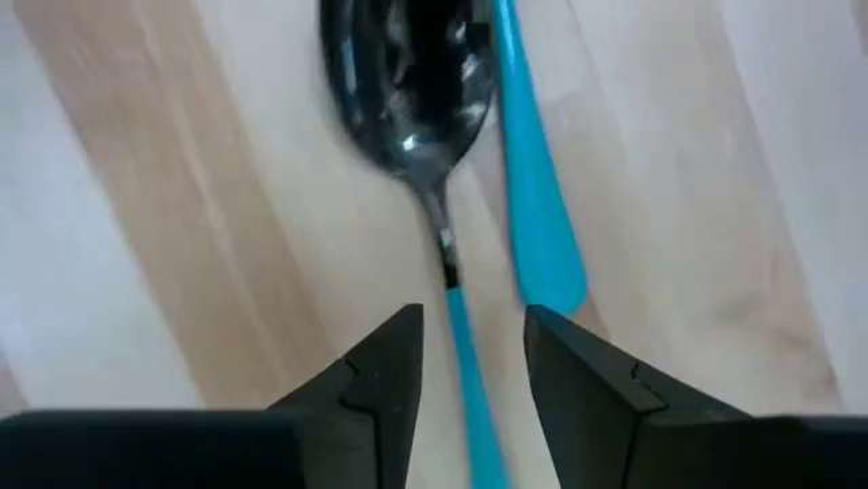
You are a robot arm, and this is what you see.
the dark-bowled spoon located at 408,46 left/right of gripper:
Left
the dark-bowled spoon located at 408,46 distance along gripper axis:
0.9 in
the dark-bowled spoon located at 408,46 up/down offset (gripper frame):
2.5 in up
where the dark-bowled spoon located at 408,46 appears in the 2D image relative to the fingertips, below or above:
Above
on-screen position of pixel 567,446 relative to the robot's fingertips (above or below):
Below
